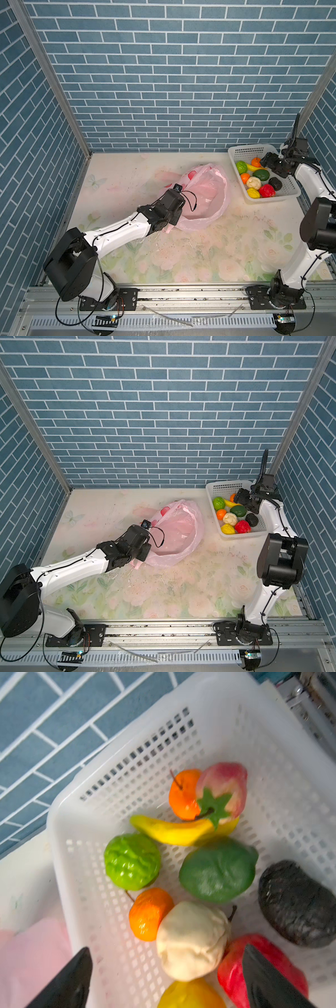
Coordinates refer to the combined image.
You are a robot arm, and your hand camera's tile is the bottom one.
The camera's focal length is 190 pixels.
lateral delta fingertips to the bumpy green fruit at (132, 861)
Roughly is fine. left 3 cm
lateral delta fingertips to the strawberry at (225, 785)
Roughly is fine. right 6 cm
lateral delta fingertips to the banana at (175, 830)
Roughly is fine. right 2 cm
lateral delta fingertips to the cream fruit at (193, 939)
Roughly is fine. right 3 cm
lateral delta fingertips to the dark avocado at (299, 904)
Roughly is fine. right 12 cm
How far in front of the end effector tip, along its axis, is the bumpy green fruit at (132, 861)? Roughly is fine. around 13 cm
